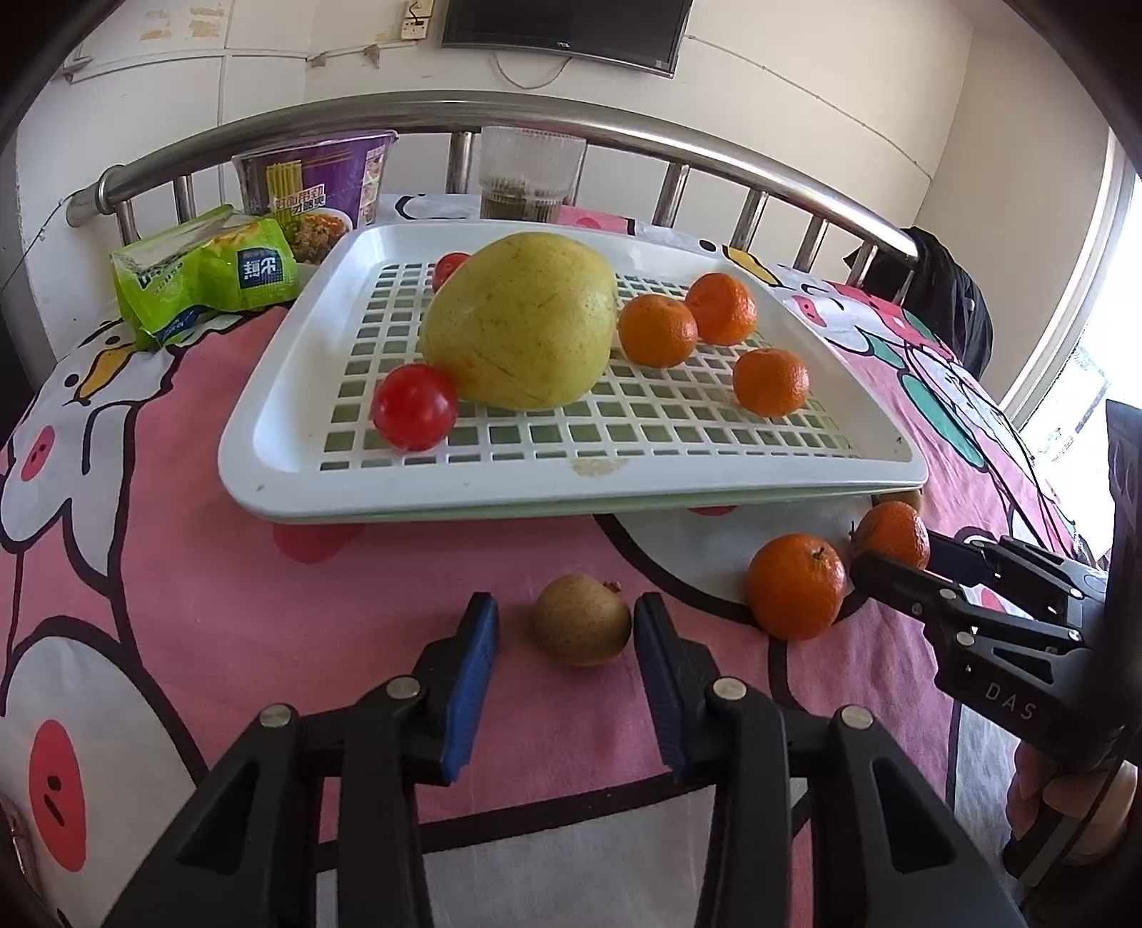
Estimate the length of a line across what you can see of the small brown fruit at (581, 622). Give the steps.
Real size: about 2.6 cm
Opposite edges: (581, 574), (581, 667)
Size in the image = 667 - 574 = 93 px
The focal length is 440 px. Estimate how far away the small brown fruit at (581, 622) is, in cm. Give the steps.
Distance from the camera = focal length * real size / size in the image = 440 * 2.6 / 93 = 12.3 cm
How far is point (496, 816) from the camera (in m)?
0.089
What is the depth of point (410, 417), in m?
0.133
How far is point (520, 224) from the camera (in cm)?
27.4
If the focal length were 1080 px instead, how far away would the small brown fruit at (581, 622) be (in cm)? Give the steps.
Distance from the camera = focal length * real size / size in the image = 1080 * 2.6 / 93 = 30.2 cm
